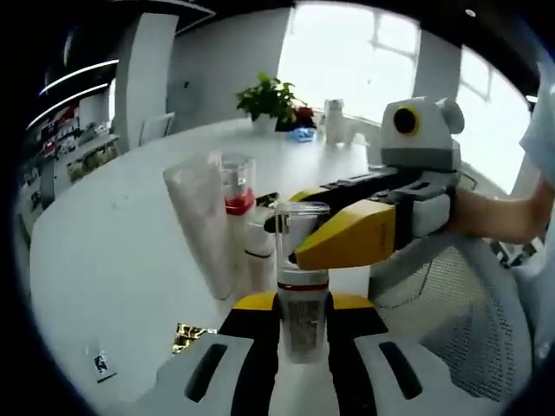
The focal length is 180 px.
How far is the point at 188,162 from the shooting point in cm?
9.8

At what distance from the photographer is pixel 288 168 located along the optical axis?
0.58 m

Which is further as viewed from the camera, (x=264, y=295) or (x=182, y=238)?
(x=182, y=238)

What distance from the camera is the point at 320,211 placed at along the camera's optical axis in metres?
0.09

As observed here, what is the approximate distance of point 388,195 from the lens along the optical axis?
88mm

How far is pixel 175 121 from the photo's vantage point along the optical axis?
7.848 ft

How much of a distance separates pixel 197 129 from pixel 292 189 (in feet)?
3.29

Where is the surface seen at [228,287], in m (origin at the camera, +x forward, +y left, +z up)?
(0.176, 0.072, -0.079)

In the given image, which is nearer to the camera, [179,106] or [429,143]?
[429,143]

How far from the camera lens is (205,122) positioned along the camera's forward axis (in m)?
2.38

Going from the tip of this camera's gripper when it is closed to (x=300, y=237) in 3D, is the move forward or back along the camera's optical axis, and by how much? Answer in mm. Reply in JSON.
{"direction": "back", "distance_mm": 35}

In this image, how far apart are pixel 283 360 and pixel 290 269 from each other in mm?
150

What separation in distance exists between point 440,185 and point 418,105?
7.1cm

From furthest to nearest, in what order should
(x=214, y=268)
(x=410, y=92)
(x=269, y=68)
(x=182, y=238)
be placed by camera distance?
(x=269, y=68) > (x=410, y=92) > (x=182, y=238) > (x=214, y=268)

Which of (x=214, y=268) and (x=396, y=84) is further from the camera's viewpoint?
(x=396, y=84)

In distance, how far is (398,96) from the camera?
1.64 meters

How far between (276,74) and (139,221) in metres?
2.39

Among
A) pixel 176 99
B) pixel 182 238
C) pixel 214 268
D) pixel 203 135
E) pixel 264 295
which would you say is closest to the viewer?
pixel 264 295

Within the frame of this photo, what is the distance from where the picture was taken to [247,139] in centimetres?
85.7

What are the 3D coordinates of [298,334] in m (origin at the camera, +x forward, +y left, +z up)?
(0.093, -0.002, -0.073)

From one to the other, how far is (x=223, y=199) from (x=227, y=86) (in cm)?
274.5

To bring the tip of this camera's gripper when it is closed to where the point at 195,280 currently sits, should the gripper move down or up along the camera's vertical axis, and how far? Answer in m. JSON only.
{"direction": "down", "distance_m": 0.044}

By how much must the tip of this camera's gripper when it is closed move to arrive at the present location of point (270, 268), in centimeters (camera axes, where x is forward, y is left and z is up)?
(7.5, 2.5, -1.1)

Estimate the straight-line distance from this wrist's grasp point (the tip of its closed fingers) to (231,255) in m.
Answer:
0.08

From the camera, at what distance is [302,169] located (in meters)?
0.59

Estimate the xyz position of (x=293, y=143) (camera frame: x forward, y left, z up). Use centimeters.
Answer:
(87.9, 1.1, 35.2)

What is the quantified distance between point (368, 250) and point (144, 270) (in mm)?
309
